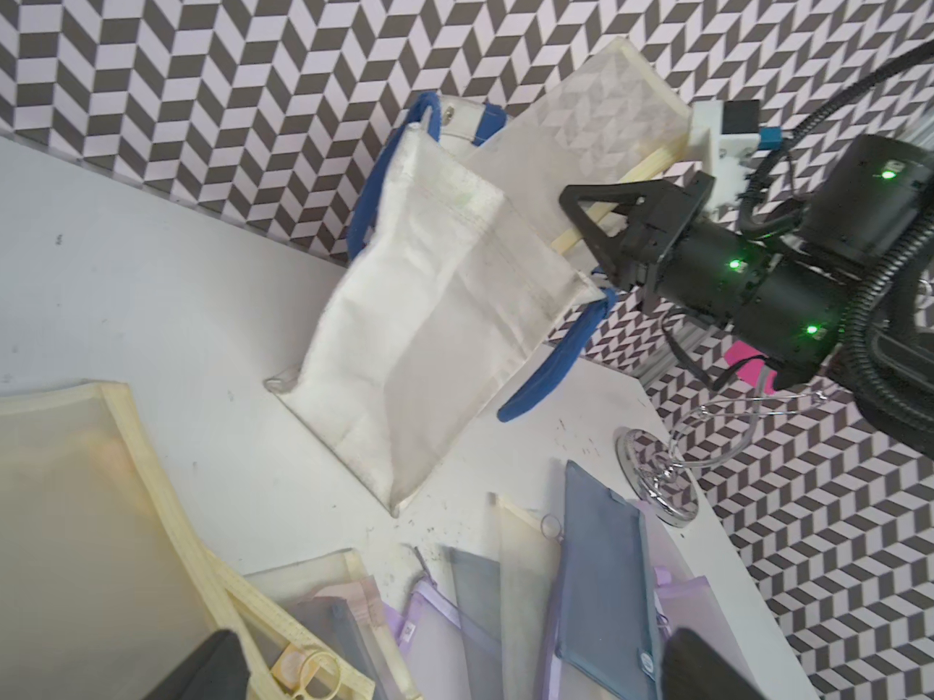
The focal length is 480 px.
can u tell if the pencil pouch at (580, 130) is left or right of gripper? Right.
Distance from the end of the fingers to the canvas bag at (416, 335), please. 282 millimetres.
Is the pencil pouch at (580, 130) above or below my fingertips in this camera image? Above.
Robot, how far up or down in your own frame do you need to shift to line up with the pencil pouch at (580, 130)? 72 millimetres up.
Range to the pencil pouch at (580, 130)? 414 millimetres.
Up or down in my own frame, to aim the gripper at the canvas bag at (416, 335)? Down.
